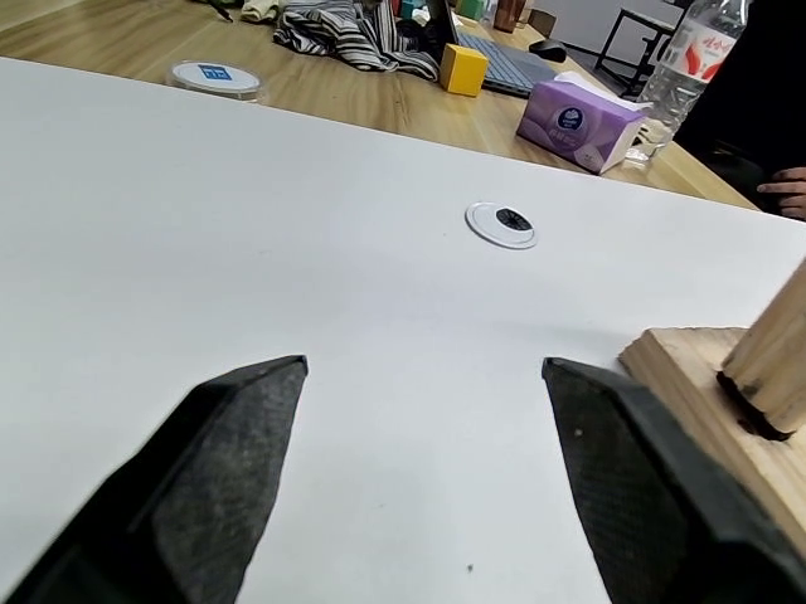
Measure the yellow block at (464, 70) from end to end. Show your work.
Real size ≈ 5.9 cm
Endpoints: (441, 65), (484, 76)
Size in the image = √((484 − 441)² + (76 − 65)²) = 44 px
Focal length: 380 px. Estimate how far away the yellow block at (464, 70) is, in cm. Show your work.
Depth = focal length × real size / size in the image = 380 × 5.9 / 44 = 51.0 cm
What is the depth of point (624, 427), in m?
0.064
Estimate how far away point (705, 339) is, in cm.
21.6
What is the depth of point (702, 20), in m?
0.423
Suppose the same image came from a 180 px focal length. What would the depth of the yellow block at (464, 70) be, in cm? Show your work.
Depth = focal length × real size / size in the image = 180 × 5.9 / 44 = 24.1 cm
